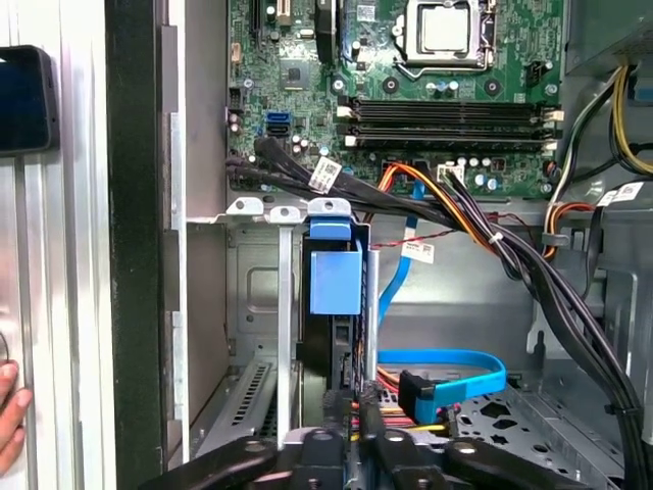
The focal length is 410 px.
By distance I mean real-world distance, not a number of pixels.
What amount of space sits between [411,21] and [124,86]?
0.223 m

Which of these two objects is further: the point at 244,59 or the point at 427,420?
the point at 244,59

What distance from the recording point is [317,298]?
0.548 feet

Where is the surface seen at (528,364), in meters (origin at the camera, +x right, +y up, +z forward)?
(0.166, -0.093, 0.328)

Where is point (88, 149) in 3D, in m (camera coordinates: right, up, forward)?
(-0.190, 0.081, 0.321)

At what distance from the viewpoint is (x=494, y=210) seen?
0.311m

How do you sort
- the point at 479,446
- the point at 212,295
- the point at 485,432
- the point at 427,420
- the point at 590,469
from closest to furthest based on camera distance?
the point at 479,446 < the point at 427,420 < the point at 590,469 < the point at 485,432 < the point at 212,295

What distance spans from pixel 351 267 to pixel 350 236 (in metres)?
0.014

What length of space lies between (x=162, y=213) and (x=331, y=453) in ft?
0.334

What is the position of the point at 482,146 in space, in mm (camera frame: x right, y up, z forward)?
(111, 74, 285)

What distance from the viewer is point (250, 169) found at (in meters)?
0.256

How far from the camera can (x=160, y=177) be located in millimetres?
149

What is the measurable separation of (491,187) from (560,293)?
0.098m

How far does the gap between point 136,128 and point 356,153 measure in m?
0.179

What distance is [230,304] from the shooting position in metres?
0.322

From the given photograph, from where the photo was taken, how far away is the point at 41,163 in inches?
12.69

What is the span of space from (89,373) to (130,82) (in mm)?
284

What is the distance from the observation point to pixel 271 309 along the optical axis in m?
0.324

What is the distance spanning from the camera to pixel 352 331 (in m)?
0.174

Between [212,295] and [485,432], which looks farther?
[212,295]

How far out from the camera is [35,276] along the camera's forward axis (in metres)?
0.331

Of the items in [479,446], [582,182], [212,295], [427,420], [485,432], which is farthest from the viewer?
[582,182]

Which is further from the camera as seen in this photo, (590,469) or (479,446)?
(590,469)
